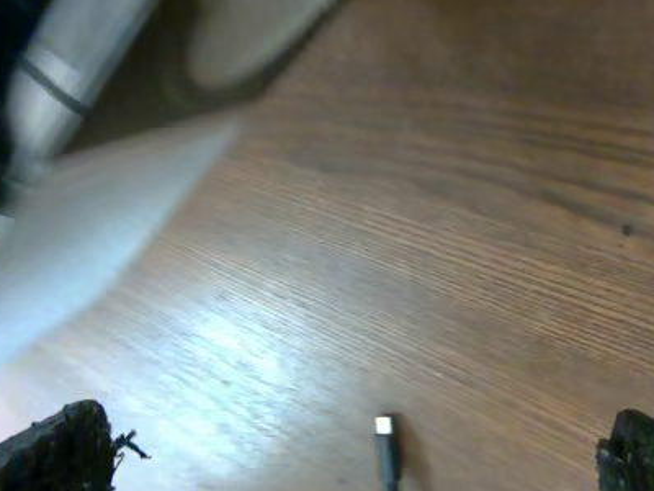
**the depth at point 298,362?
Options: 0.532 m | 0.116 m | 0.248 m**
0.248 m

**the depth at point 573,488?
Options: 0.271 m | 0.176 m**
0.176 m

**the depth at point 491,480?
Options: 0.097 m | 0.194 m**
0.194 m

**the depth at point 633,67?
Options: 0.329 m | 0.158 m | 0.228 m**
0.158 m

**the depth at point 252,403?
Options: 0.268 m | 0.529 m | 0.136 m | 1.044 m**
0.268 m

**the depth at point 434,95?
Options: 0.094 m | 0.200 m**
0.200 m

